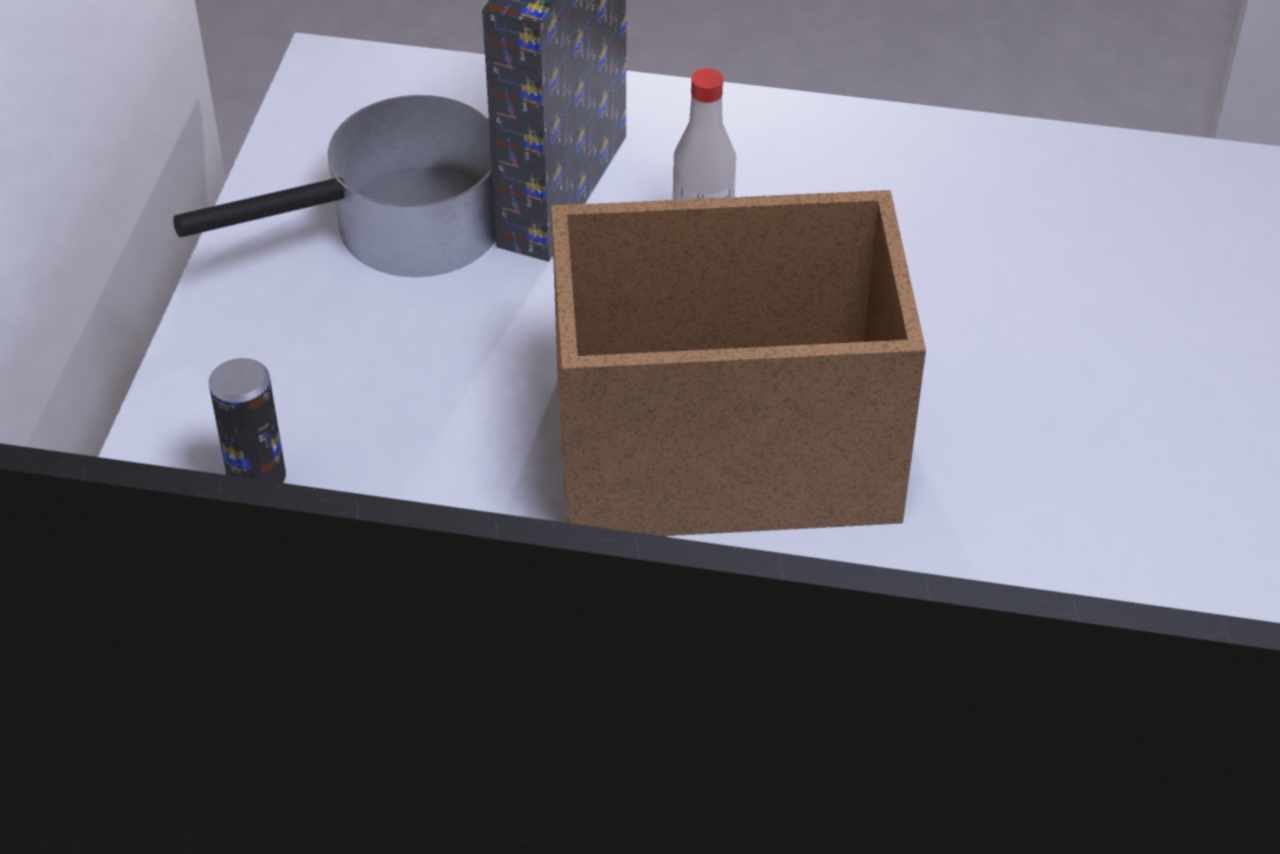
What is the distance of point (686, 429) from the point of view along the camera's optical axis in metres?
1.917

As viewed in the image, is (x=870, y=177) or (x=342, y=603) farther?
(x=870, y=177)

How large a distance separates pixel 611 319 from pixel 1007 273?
43.1 centimetres

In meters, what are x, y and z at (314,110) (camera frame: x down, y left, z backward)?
(-0.338, 0.347, -2.420)

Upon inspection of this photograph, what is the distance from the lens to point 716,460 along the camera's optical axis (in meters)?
1.949

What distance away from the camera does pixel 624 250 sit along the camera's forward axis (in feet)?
6.613

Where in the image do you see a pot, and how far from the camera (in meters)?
(398, 171), 2.347 meters

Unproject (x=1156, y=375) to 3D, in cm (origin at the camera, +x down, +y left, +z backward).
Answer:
(-4.9, -49.1, -215.5)

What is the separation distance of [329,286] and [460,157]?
207 mm

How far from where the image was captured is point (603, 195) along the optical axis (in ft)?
7.638

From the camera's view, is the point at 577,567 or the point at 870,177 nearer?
the point at 577,567

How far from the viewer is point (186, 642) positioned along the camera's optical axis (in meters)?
1.473

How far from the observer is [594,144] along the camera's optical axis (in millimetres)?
2293

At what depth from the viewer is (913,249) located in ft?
7.459

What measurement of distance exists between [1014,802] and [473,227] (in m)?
0.987

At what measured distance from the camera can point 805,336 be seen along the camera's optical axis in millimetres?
2112

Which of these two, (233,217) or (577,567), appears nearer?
(577,567)

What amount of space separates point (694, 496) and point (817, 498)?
0.109m
